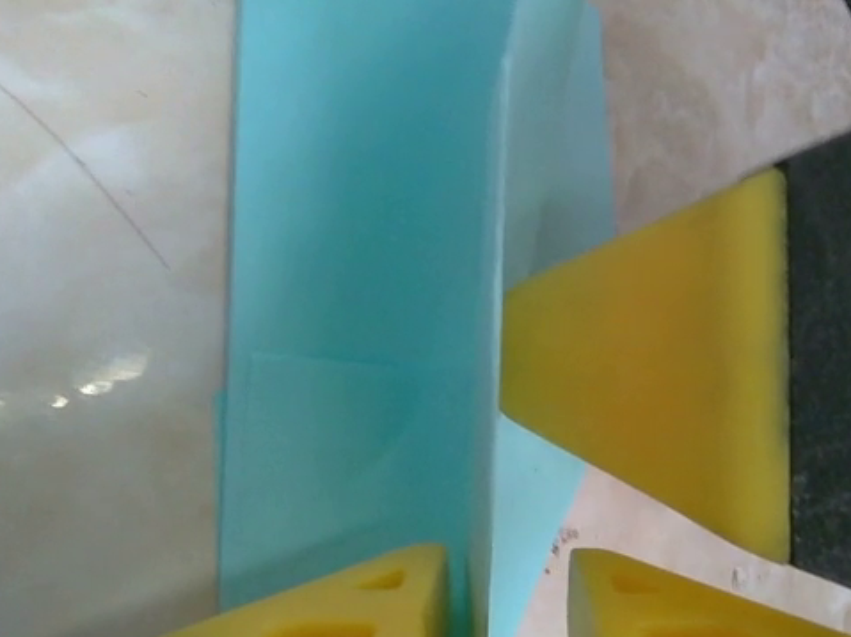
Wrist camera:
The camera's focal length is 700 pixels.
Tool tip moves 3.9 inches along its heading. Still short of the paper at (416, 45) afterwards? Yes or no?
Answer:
no
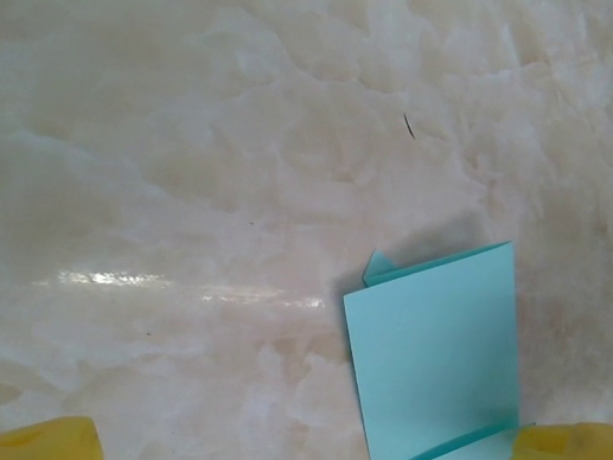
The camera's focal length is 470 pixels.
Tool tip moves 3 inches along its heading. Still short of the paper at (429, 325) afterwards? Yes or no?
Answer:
yes
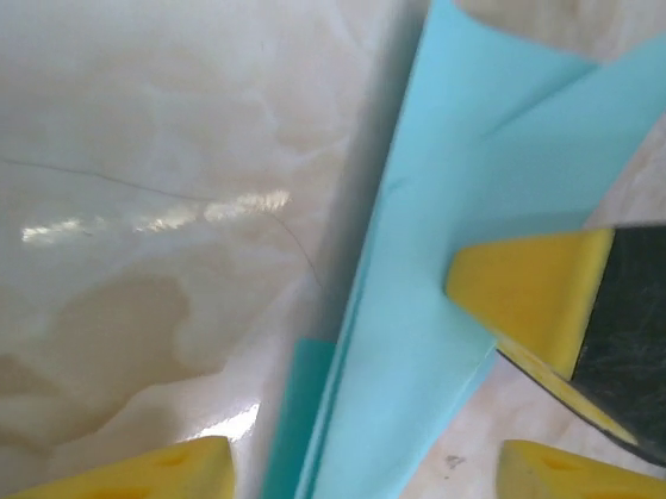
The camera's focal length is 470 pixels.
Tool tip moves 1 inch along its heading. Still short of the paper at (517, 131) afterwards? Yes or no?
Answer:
yes
